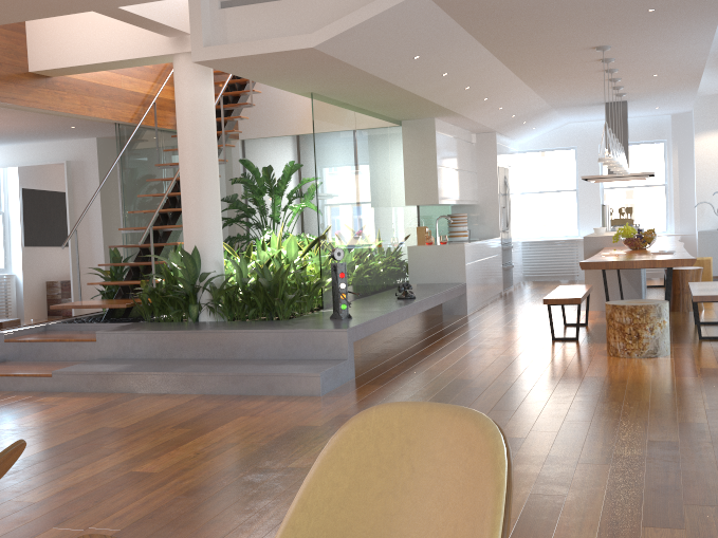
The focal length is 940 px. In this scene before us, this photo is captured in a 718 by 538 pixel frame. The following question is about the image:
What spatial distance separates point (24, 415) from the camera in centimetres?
588

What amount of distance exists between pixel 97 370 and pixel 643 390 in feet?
12.2

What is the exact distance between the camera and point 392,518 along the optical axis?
1.89 meters

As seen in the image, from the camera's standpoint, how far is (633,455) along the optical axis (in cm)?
433

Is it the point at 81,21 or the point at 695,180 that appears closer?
the point at 81,21

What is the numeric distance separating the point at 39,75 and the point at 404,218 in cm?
446

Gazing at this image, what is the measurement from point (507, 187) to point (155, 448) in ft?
31.1

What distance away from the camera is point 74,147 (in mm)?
11701

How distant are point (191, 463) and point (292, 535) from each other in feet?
8.76

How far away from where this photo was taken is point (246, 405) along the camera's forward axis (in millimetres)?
5918

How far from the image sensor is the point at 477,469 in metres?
1.81

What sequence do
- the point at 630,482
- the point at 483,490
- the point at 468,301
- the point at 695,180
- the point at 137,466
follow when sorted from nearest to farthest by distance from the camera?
the point at 483,490 → the point at 630,482 → the point at 137,466 → the point at 468,301 → the point at 695,180

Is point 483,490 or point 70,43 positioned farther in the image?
point 70,43

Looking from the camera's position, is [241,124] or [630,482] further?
[241,124]

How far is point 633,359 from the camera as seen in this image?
704 cm

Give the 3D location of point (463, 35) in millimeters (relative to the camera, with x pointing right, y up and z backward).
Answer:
(800, 1793, -7270)

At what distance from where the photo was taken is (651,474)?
13.1 ft

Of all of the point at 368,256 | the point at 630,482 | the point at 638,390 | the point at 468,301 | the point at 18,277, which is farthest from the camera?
the point at 18,277

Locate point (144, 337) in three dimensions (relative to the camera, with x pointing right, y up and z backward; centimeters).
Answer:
(-166, -53, -717)

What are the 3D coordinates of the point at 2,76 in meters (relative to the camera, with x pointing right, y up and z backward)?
(-2.97, 1.61, -7.71)

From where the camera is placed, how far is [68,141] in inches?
461

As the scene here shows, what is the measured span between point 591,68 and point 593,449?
5868 millimetres

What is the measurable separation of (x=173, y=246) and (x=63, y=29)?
233cm
